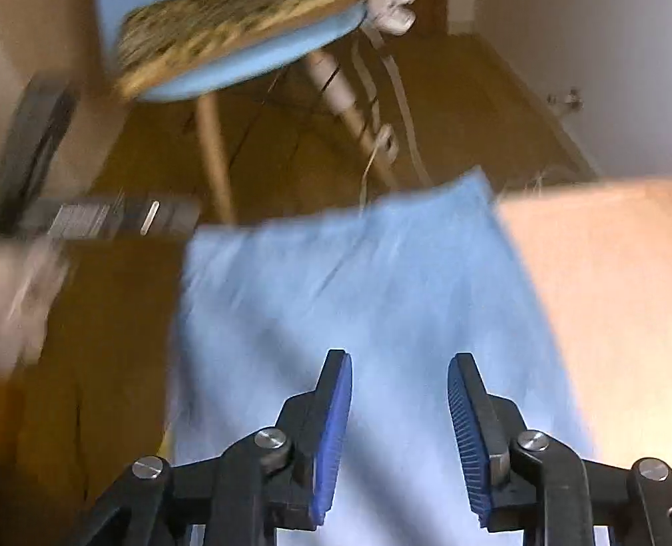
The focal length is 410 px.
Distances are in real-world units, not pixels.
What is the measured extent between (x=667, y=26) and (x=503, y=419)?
0.640 meters

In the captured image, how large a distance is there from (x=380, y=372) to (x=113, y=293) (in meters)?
0.969

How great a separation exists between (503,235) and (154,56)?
0.465 m

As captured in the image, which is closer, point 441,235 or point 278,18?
point 441,235

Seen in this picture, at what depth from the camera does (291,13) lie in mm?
435

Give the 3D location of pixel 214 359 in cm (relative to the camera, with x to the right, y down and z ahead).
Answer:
(-8.2, 5.8, 26.2)

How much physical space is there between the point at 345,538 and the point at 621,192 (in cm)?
33.8

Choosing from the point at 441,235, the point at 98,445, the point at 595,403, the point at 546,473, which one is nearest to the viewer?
the point at 546,473

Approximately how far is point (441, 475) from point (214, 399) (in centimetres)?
14.4

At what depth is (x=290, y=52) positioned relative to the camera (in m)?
0.482

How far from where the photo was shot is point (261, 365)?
25.3 centimetres

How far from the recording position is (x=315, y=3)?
0.435 meters

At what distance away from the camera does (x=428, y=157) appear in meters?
0.868

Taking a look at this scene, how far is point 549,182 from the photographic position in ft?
2.448

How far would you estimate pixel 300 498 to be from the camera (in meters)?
0.064

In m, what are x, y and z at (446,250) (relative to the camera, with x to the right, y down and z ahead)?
(0.075, -0.015, 0.271)

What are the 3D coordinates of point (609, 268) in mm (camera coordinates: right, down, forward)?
(192, -1, 244)

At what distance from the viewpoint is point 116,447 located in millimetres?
733

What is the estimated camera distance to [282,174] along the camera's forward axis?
0.965 metres

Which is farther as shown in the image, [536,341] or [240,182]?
[240,182]

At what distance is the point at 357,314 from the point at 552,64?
0.848 meters

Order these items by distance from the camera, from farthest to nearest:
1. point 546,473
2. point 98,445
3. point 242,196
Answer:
1. point 242,196
2. point 98,445
3. point 546,473
